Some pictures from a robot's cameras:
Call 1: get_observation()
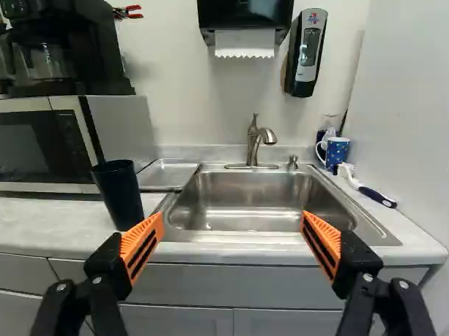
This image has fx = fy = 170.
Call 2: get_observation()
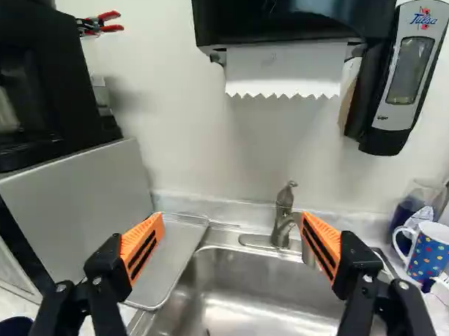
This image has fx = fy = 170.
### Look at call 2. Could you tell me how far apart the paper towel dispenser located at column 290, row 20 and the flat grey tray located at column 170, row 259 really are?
The segment joining the paper towel dispenser located at column 290, row 20 and the flat grey tray located at column 170, row 259 has a length of 60.7 cm.

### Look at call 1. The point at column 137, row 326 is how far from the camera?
The depth at the point at column 137, row 326 is 51.5 cm.

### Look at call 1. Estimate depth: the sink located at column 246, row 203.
The sink located at column 246, row 203 appears at a camera distance of 84.4 cm.

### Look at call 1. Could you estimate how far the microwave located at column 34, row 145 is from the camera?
The microwave located at column 34, row 145 is at a depth of 53.5 cm.

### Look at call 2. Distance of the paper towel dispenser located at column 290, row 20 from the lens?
Measured from the camera, the paper towel dispenser located at column 290, row 20 is 26.0 cm away.

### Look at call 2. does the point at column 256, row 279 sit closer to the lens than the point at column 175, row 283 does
no

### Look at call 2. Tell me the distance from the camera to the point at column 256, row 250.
By my estimate, the point at column 256, row 250 is 53.5 cm from the camera.

